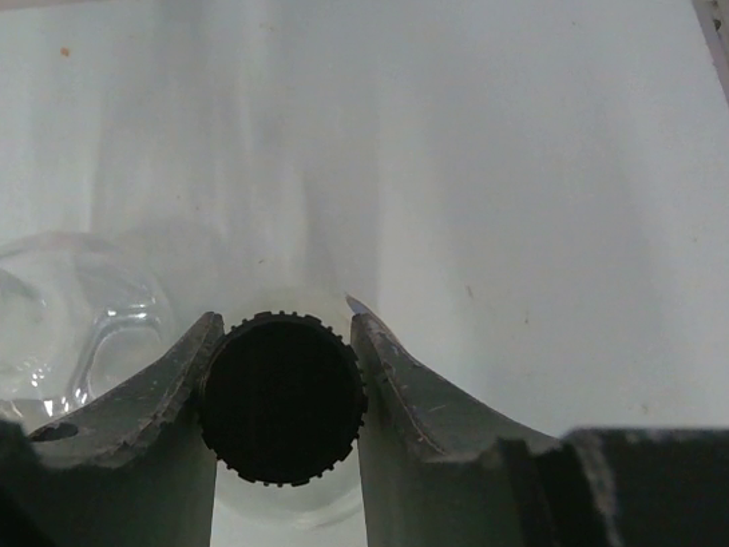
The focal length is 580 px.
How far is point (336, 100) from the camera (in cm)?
39.9
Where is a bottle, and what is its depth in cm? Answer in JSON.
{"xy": [38, 322], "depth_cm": 18.3}
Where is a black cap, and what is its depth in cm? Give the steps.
Pixel: (282, 407)
Edge pixels: (272, 482), (295, 314)
Span in the image = √((295 − 272)² + (482 − 314)²) = 170 px
Real span ≈ 2.8 cm
Depth = focal length × real span ÷ span in the image = 580 × 2.8 ÷ 170 = 9.6 cm
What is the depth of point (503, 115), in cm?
39.0
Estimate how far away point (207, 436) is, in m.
0.096
